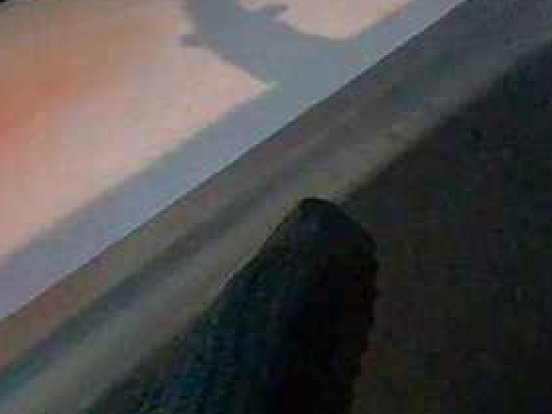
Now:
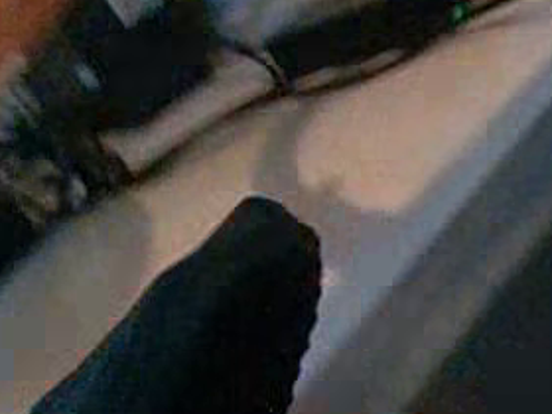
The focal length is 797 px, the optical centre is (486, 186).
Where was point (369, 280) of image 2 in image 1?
[301, 94]
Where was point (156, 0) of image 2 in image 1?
out of view
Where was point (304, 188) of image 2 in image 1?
[242, 8]
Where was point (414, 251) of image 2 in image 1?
[356, 74]
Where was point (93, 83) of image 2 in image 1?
out of view
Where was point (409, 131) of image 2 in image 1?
out of view
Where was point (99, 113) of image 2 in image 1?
out of view
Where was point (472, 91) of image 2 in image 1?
out of view
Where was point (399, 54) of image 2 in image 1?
out of view
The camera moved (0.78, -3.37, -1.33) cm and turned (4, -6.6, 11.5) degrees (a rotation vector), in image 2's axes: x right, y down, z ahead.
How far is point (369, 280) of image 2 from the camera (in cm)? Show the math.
Match in image 1: (301, 94)
Lens distortion: small
With the camera's turn undone = (301, 94) rotated by (-4, 6.6, -11.5) degrees = (387, 180)
Shift in y = 180 - 280 = -100 px
Pixels from centre = 180 - 186 = -6 px
Depth = (focal length * move down - pixels from centre * move ahead) / shift = (797 * (-3.37) - (-6) * (-1.33)) / (-100) = (-2685.89 - 7.98) / (-100) = -2693.87 / (-100) = 26.9 cm
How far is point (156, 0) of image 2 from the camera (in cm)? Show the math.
Match in image 1: out of view, so can't triangulate
Depth ≈ 60.2 cm
